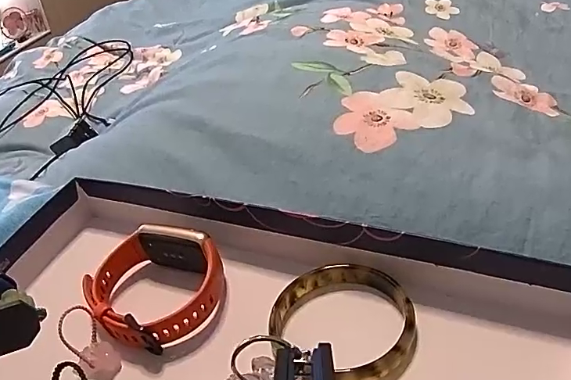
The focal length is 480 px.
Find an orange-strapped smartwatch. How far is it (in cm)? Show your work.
Position in the image: (163, 245)
Edge pixels: (107, 332), (211, 240)
Apparent size = sqrt((211 - 107)^2 + (332 - 240)^2) = 139 px
Real size ≈ 6.5 cm
Depth = focal length * real size / apparent size = 480 * 6.5 / 139 = 22.4 cm
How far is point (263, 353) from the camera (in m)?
0.204
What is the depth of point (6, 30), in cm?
202.2
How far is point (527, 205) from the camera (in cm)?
35.0
